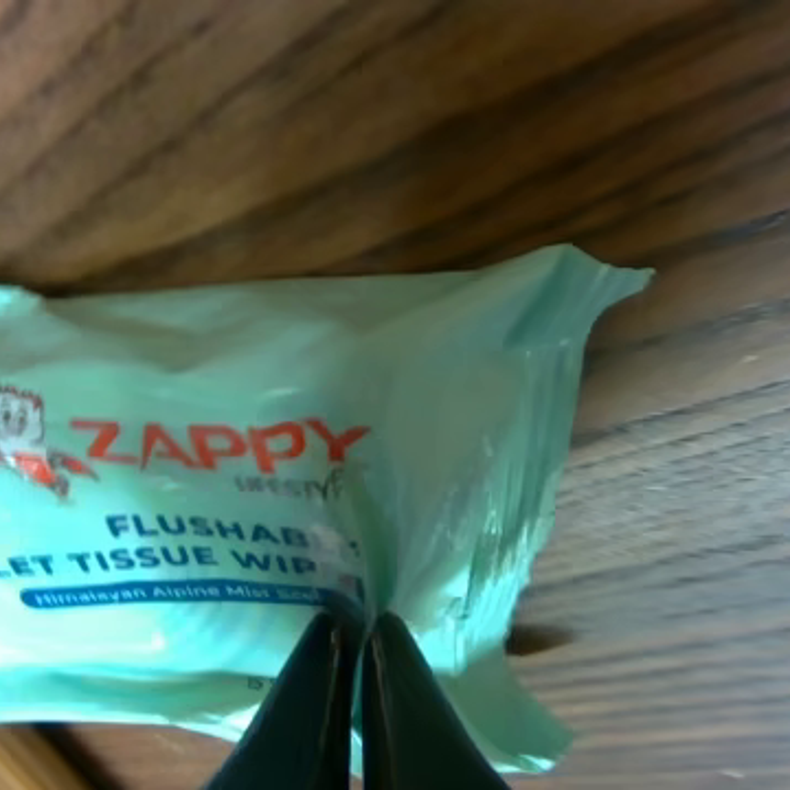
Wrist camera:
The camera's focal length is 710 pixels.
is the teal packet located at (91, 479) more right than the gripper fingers No.
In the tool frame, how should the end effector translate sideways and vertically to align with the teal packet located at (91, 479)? Left 3.3 centimeters; up 2.4 centimeters.
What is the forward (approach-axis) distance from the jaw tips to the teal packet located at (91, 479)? 0.5 centimeters.
